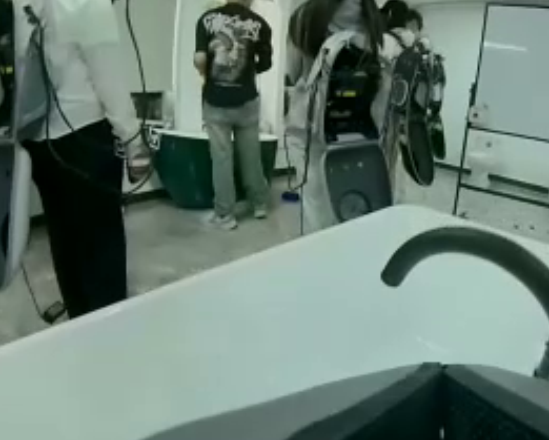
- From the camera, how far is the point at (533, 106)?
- 139.3 centimetres.
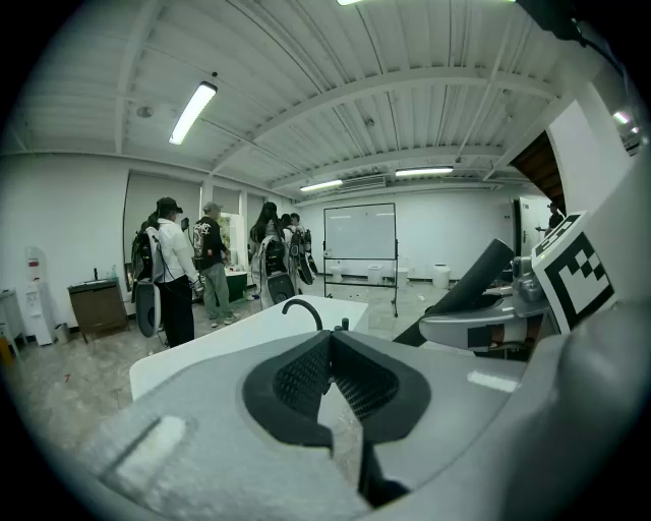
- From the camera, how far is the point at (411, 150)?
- 223.6 centimetres.
